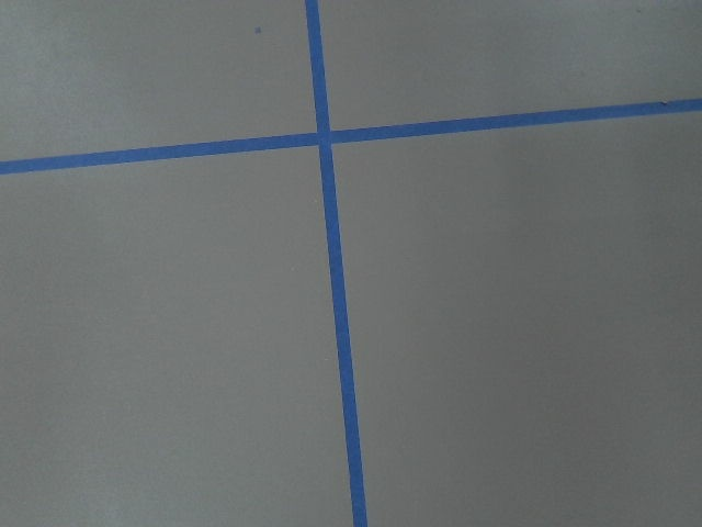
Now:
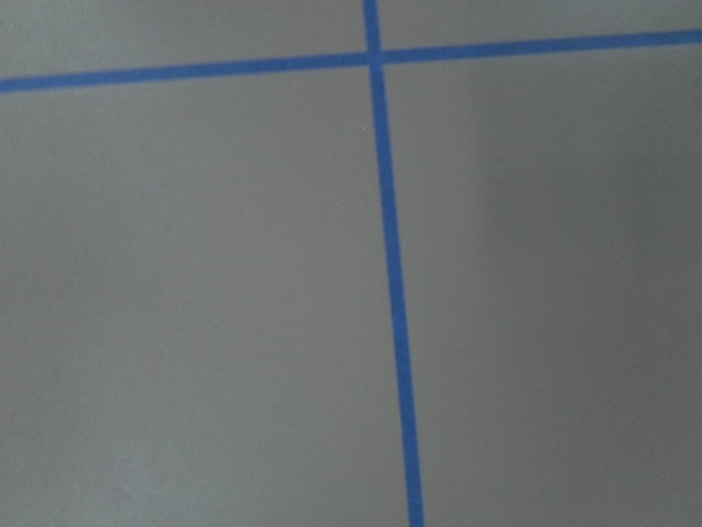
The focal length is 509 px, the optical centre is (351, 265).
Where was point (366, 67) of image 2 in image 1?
[317, 146]
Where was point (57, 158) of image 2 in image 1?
[41, 233]
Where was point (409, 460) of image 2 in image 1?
[361, 501]
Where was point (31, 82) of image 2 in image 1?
[17, 166]
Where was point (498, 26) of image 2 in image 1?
[434, 107]
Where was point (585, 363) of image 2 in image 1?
[518, 409]
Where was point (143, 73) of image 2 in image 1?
[117, 155]
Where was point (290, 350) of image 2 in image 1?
[251, 403]
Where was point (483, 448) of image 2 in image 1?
[428, 488]
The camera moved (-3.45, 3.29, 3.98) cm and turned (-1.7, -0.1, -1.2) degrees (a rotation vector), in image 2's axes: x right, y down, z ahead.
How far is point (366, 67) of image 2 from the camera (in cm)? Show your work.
Same point in image 1: (317, 146)
Lens distortion: small
Without the rotation = (317, 146) rotated by (1.7, 0.1, 1.2) degrees = (320, 129)
Shift in y = 129 − 67 = 62 px
Pixels from centre = 129 − 265 = -136 px
Depth = (focal length × move down − pixels from centre × move ahead) ÷ shift = (509 × 3.29 − (-136) × 3.98) ÷ 62 = (1674.61 − (-541.28)) ÷ 62 = 2215.89 ÷ 62 = 35.7 cm
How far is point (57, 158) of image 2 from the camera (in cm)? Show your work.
Same point in image 1: (41, 233)
Lens distortion: small
Without the rotation = (41, 233) rotated by (1.7, 0.1, 1.2) degrees = (42, 211)
Shift in y = 211 − 158 = 53 px
Pixels from centre = 211 − 265 = -54 px
Depth = (focal length × move down − pixels from centre × move ahead) ÷ shift = (509 × 3.29 − (-54) × 3.98) ÷ 53 = (1674.61 − (-214.92)) ÷ 53 = 1889.53 ÷ 53 = 35.7 cm
